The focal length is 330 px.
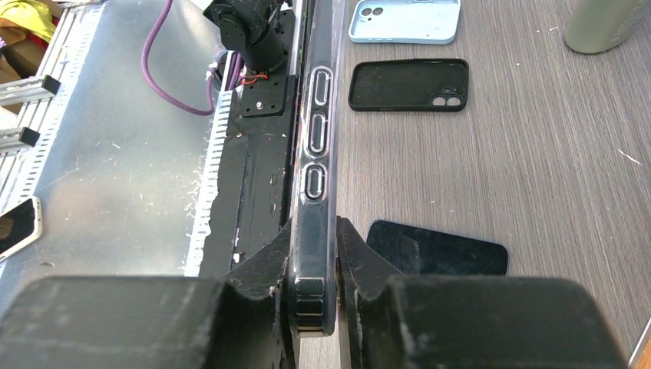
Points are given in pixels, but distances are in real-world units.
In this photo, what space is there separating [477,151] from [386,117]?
0.397 ft

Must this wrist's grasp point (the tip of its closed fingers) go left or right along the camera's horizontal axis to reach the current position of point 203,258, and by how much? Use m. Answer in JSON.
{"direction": "left", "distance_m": 0.159}

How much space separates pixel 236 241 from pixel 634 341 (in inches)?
16.42

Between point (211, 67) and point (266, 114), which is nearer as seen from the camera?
point (266, 114)

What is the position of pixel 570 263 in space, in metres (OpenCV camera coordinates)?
(0.240, 0.077, 0.324)

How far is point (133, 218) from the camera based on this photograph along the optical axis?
1.588 ft

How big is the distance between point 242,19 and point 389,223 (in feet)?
0.996

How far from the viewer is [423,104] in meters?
0.426

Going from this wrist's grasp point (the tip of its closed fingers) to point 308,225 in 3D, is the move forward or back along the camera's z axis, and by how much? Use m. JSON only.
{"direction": "back", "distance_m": 0.064}

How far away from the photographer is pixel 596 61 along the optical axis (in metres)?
0.388

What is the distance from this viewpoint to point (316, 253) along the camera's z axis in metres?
0.083

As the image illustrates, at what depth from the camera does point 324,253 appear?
0.272ft

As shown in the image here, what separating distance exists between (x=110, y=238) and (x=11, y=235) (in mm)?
186

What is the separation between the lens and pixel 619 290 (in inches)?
12.06

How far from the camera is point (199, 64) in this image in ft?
1.861

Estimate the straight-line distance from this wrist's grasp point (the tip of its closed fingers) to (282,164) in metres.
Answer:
0.312

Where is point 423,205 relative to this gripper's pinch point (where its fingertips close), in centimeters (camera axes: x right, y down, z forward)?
(11.4, 0.6, 23.3)

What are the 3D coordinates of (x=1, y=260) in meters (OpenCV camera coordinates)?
(-0.512, 0.118, 0.517)

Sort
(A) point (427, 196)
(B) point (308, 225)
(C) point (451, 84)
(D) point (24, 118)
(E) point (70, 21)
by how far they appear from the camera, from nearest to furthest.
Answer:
(B) point (308, 225) < (A) point (427, 196) < (C) point (451, 84) < (D) point (24, 118) < (E) point (70, 21)

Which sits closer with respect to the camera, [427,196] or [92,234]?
[427,196]

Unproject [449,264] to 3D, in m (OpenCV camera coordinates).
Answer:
(0.128, 0.082, 0.347)

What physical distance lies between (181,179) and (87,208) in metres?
0.170

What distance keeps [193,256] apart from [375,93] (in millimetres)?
325

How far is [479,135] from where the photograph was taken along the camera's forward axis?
394 mm

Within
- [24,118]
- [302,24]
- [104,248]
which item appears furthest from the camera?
[24,118]

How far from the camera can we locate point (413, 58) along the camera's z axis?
1.501 ft

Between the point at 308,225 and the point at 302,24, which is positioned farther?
the point at 302,24
